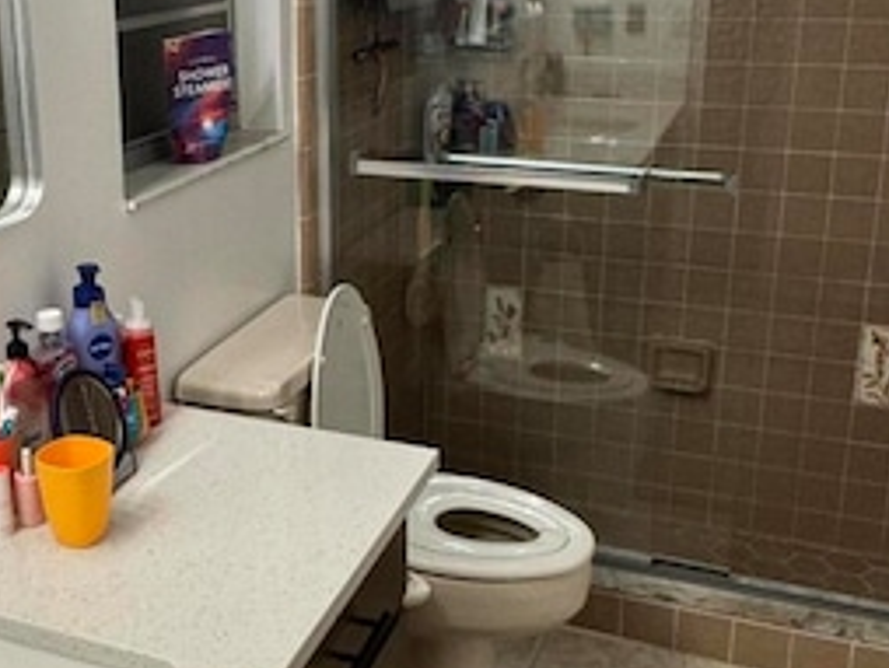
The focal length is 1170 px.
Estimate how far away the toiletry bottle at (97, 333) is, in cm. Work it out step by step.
Opposite edges: (94, 263), (110, 388)
Physical span ≈ 17.8 cm
Apparent span = √((110 − 94)² + (388 − 263)²) = 126 px
Distance from the camera = focal length × physical span ÷ apparent span = 1170 × 17.8 ÷ 126 = 165.3 cm
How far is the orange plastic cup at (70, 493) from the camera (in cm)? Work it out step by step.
Opposite edges: (75, 435), (75, 551)
Physical span ≈ 13.9 cm
Apparent span = 551 − 435 = 116 px
Distance from the camera = focal length × physical span ÷ apparent span = 1170 × 13.9 ÷ 116 = 140.2 cm
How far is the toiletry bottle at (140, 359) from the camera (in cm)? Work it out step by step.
Opposite edges: (133, 297), (153, 435)
Physical span ≈ 20.4 cm
Apparent span = √((153 − 133)² + (435 − 297)²) = 139 px
Distance from the camera = focal length × physical span ÷ apparent span = 1170 × 20.4 ÷ 139 = 171.7 cm
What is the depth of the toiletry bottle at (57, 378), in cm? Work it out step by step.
Opposite edges: (48, 306), (63, 435)
Physical span ≈ 17.8 cm
Apparent span = √((63 − 48)² + (435 − 306)²) = 130 px
Distance from the camera = focal length × physical span ÷ apparent span = 1170 × 17.8 ÷ 130 = 160.2 cm
